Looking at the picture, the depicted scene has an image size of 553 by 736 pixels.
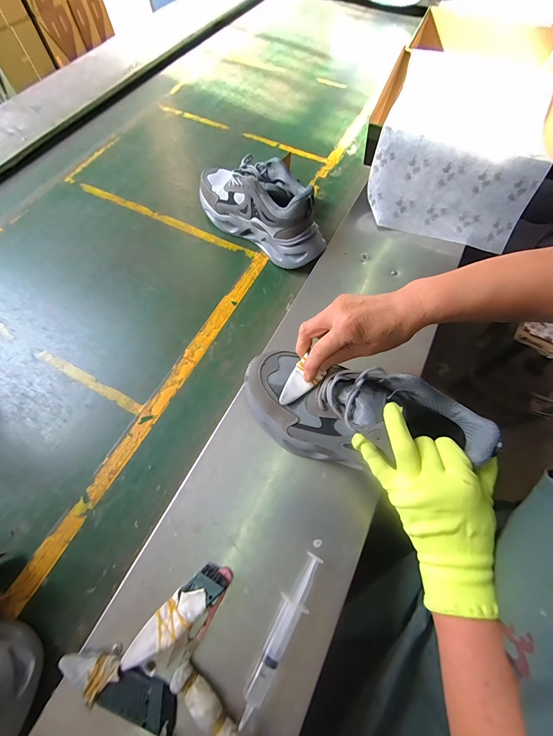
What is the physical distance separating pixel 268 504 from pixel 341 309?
0.26 metres

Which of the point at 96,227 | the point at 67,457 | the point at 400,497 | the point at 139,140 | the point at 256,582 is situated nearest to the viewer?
the point at 400,497

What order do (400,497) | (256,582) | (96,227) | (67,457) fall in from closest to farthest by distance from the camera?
(400,497) → (256,582) → (67,457) → (96,227)

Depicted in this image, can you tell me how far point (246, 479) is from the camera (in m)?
0.40

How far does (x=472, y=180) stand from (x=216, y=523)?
2.359 feet

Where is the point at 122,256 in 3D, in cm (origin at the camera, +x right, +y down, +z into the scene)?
(-31.7, -22.9, 61.3)

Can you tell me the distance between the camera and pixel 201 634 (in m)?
0.33

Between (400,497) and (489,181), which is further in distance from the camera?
(489,181)

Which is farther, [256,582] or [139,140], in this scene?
[139,140]

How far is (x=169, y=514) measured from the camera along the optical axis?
1.243 ft

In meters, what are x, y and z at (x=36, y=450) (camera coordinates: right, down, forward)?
(-0.365, 0.126, 0.453)

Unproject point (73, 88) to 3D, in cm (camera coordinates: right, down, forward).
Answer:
(-60.1, -82.9, 88.3)

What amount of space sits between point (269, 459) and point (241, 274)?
0.37 metres

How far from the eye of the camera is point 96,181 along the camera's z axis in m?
0.72

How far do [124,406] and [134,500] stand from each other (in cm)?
14.6

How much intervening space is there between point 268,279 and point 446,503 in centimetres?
47.2

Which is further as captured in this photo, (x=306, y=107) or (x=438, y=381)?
(x=438, y=381)

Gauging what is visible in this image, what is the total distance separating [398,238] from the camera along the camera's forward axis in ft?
1.94

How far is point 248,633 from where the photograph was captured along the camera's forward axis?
335mm

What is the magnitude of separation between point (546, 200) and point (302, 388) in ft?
3.07

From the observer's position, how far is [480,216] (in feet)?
1.87

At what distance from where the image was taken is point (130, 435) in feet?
1.50

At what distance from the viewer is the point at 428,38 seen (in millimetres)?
806
